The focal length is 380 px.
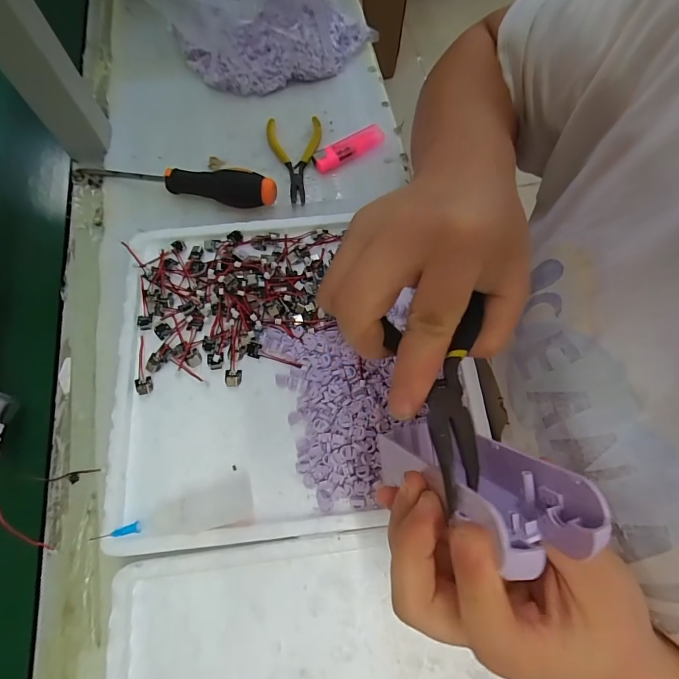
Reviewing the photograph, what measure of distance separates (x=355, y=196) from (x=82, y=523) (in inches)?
13.95

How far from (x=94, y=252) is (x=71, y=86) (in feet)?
0.479

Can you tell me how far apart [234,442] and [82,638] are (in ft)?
0.511

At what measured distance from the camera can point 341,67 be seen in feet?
1.401

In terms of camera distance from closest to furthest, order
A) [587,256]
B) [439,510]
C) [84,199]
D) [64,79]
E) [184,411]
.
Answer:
[439,510]
[587,256]
[184,411]
[64,79]
[84,199]

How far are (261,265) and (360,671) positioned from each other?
0.953 ft

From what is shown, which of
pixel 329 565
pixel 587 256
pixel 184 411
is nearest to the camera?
pixel 587 256

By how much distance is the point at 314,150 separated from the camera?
38.8 centimetres

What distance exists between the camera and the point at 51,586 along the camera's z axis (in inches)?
10.24

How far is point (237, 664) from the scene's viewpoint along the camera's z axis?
237 mm

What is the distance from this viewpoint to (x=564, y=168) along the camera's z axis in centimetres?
25.6

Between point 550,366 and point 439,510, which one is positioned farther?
point 550,366

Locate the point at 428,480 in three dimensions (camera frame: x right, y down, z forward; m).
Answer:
(0.038, 0.061, 0.164)

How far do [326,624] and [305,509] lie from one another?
0.226 ft

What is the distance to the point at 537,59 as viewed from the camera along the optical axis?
24.5cm

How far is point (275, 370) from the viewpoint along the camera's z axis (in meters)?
0.299

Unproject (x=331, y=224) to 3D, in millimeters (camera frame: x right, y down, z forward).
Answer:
(-7, -102, 338)

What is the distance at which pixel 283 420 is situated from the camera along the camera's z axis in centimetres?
28.5

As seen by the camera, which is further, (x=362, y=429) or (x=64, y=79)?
(x=64, y=79)

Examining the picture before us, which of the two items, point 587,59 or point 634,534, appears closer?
point 634,534

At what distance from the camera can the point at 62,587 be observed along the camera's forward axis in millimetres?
260

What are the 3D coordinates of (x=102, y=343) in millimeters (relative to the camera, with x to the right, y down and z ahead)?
(-196, 3, 314)

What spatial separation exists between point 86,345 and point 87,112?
226mm
